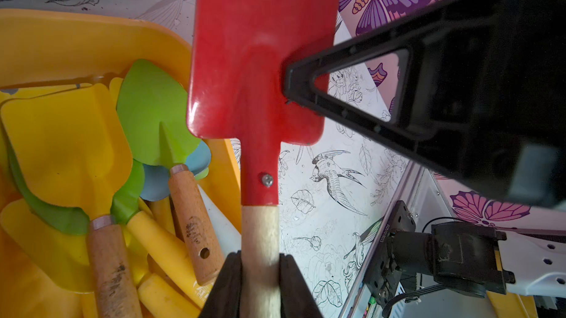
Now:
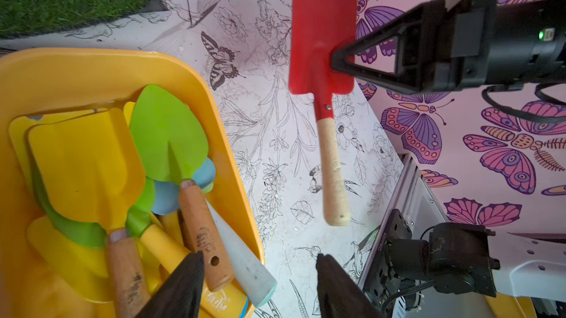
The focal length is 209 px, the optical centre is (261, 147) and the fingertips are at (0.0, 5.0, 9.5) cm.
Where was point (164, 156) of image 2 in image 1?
[155, 138]
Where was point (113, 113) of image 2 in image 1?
[98, 90]
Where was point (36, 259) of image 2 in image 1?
[10, 246]
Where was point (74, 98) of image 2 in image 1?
[54, 70]
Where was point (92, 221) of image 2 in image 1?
[73, 206]
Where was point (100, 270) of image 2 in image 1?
[82, 259]
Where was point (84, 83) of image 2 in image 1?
[63, 54]
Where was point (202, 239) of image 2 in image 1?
[192, 229]
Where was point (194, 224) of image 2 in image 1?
[183, 213]
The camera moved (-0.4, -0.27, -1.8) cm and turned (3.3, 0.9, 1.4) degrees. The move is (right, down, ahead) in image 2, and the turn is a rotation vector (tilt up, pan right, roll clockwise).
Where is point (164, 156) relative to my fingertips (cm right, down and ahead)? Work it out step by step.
In image 1: (155, 138)
Lens distortion: small
Corrected for the turn = (155, 138) rotated by (-3.3, -0.9, -1.4) degrees = (151, 153)
Parallax in x = 151 - 164 = -13 px
Pixels from centre = 151 - 261 = -110 px
Depth = (focal length * move right - pixels from centre * move ahead) / parallax = (209 * (-0.4) - (-110) * (-1.8)) / (-13) = (-83.6 - 198) / (-13) = -281.6 / (-13) = 21.7 cm
Right of the camera = (x - centre x) * depth / focal length = (164 - 261) * 21.7 / 209 = -10.1 cm
Down from the camera = (y - centre y) * depth / focal length = (156 - 147) * 21.7 / 209 = 0.9 cm
From the fingertips = (right, down, depth) - fingertips = (-10.1, 0.9, 21.7) - (0.0, 5.0, 9.5) = (-10.1, -4.1, 12.2) cm
Would closing now pinch that exact spot? no
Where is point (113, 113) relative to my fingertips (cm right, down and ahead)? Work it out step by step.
In image 1: (98, 90)
Lens distortion: small
Corrected for the turn = (98, 90) rotated by (-3.3, -0.9, -1.4) degrees = (94, 106)
Parallax in x = 94 - 113 = -19 px
Pixels from centre = 94 - 261 = -167 px
Depth = (focal length * move right - pixels from centre * move ahead) / parallax = (209 * (-0.4) - (-167) * (-1.8)) / (-19) = (-83.6 - 300.6) / (-19) = -384.2 / (-19) = 20.2 cm
Right of the camera ≈ -14.2 cm
Down from the camera ≈ -3.1 cm
From the fingertips = (right, down, depth) - fingertips = (-14.2, -3.1, 20.2) - (0.0, 5.0, 9.5) = (-14.2, -8.1, 10.7) cm
Would closing now pinch that exact spot? no
